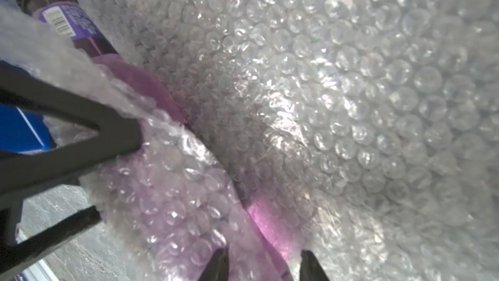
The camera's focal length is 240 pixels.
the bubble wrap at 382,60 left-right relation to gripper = right
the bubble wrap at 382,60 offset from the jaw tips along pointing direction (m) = 0.041
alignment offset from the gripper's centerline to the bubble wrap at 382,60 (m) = 0.049 to the right and 0.066 up
